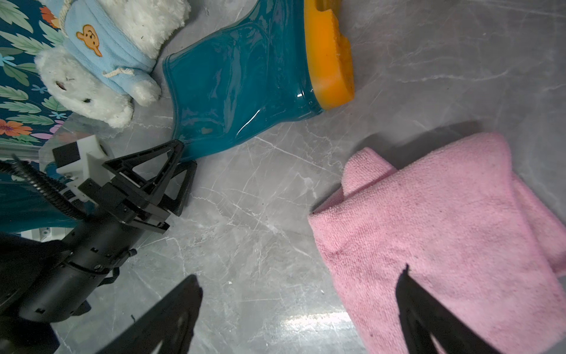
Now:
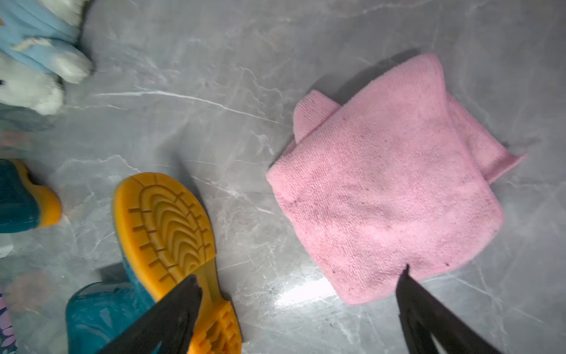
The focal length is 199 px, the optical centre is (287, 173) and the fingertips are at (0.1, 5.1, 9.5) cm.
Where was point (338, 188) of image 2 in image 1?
[384, 249]
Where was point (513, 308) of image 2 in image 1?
out of view
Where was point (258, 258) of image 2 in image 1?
[288, 298]
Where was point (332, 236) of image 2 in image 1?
[374, 297]
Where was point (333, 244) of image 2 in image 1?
[374, 306]
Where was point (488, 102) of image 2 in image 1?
[558, 187]
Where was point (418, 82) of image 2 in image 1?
[482, 160]
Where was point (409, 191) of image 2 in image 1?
[462, 266]
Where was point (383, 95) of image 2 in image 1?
[442, 167]
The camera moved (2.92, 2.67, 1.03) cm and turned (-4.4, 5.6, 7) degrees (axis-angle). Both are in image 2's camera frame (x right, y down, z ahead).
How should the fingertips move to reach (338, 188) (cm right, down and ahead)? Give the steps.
In image 1: (384, 249)
Lens distortion: small, but non-square pixels can throw off triangulation
Estimated depth ≈ 17.8 cm
Right of the camera ≈ 4.5 cm
Down from the camera ≈ 1.2 cm
From the fingertips = (right, down, depth) − fingertips = (4.5, 1.2, 17.8) − (0.1, 5.1, 9.5) = (4.4, -3.9, 8.3) cm
Would the fingertips close on that exact spot? no
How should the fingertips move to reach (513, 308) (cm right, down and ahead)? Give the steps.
In image 1: out of view, so can't triangulate
Estimated depth ≈ 16.2 cm
Right of the camera ≈ 18.5 cm
Down from the camera ≈ 10.3 cm
From the fingertips = (right, down, depth) − fingertips = (18.5, 10.3, 16.2) − (0.1, 5.1, 9.5) = (18.4, 5.2, 6.7) cm
Would the fingertips close on that exact spot? no
